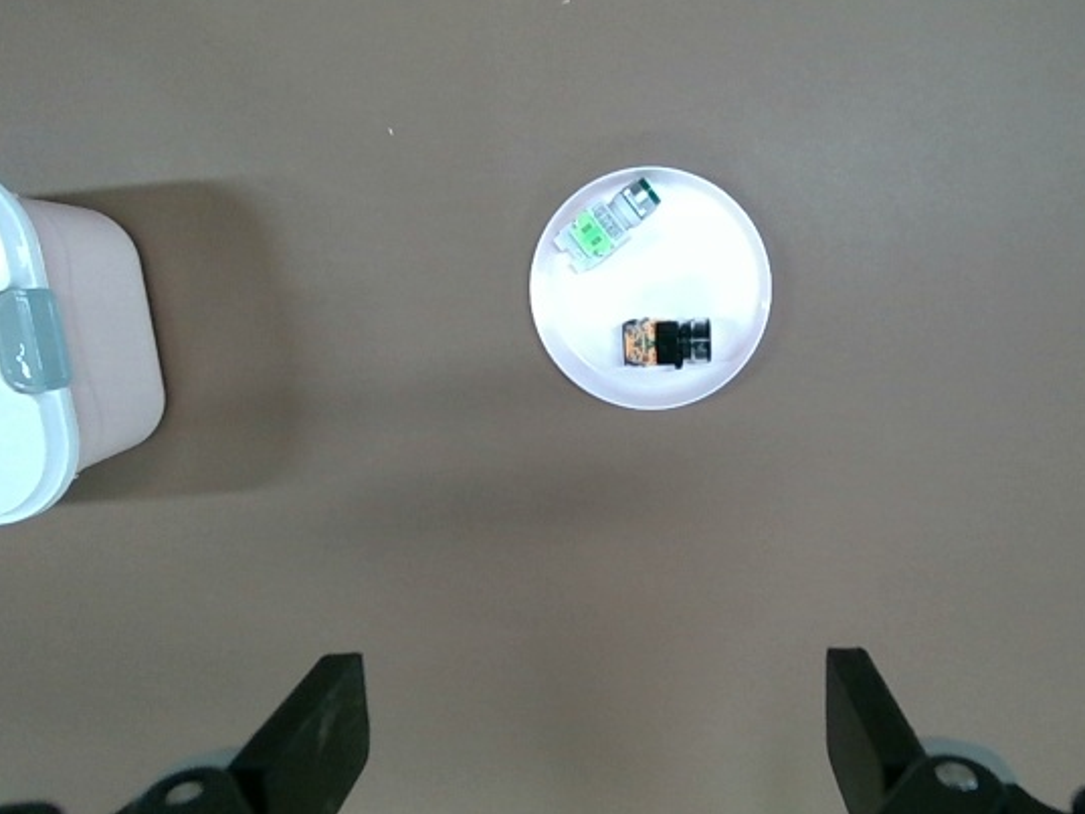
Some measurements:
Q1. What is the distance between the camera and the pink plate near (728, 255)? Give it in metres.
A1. Around 0.604m.

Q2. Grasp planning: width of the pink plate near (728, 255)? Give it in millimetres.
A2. Around 185mm.

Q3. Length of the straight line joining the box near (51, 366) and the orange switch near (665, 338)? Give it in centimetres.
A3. Around 40.9cm.

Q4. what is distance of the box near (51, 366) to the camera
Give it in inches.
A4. Around 19.5in.

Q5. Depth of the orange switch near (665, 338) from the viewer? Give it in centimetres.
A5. Around 59.7cm.

